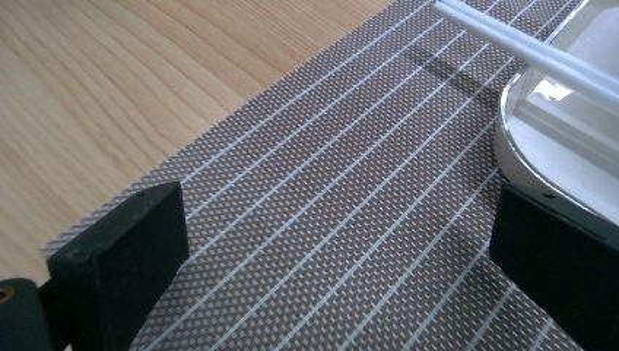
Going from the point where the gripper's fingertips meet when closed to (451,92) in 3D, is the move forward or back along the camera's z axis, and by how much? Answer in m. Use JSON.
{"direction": "forward", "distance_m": 0.022}

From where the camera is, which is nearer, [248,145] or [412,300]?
[412,300]

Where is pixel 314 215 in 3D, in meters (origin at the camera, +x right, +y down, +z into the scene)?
(0.002, 0.014, 0.109)

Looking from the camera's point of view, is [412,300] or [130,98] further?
[130,98]

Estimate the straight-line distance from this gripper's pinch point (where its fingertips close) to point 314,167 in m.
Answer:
0.01

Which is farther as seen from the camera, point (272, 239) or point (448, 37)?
point (448, 37)

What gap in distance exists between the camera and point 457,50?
0.15 m

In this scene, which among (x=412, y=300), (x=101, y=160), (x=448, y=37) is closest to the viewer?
(x=412, y=300)

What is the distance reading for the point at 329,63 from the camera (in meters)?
0.14

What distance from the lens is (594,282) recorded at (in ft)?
0.20

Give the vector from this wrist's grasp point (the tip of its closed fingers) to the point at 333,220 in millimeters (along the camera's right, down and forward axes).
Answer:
(0, 9, -4)

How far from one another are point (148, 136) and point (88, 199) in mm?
31

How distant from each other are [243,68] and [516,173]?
4.58 inches

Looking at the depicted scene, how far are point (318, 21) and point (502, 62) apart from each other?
0.09m

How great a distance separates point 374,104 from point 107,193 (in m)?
0.11

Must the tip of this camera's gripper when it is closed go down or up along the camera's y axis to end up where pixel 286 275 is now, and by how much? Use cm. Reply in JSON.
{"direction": "down", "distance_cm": 2.5}

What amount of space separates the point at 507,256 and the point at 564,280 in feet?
0.05

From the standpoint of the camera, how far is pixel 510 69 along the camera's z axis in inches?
5.54

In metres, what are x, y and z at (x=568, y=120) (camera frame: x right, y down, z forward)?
(0.103, -0.021, 0.124)

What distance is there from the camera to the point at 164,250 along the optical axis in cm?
7.5

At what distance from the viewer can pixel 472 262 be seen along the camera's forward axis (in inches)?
3.99

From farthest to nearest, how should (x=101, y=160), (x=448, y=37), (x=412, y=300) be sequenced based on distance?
(x=448, y=37)
(x=101, y=160)
(x=412, y=300)

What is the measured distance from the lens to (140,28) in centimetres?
15.7

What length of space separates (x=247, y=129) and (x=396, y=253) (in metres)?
0.07

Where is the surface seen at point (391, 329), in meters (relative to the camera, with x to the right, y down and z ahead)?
(0.024, 0.045, 0.093)

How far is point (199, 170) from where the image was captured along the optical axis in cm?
11.8

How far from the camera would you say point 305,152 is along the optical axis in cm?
12.1
